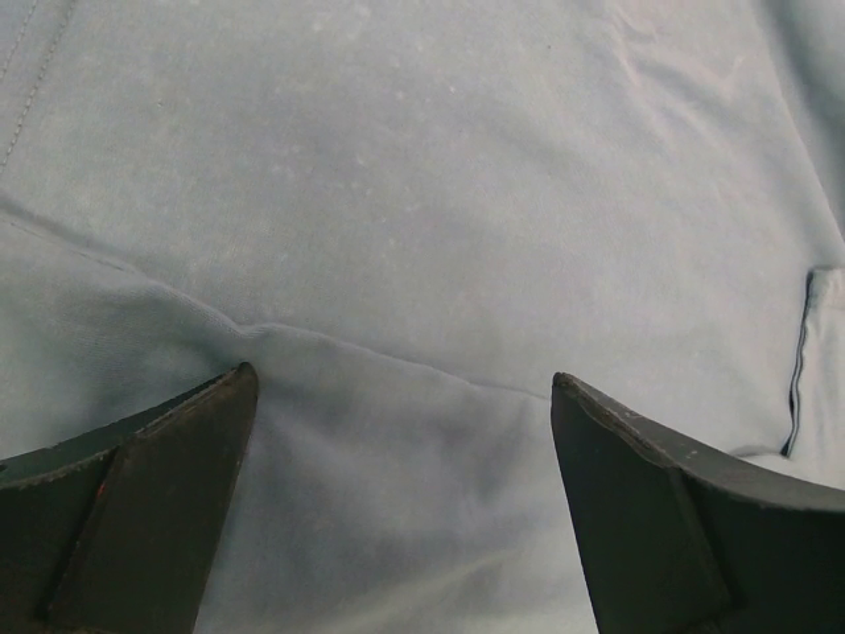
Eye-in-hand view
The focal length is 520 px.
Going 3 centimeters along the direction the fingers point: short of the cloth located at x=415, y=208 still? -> yes
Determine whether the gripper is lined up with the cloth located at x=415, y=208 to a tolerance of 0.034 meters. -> yes
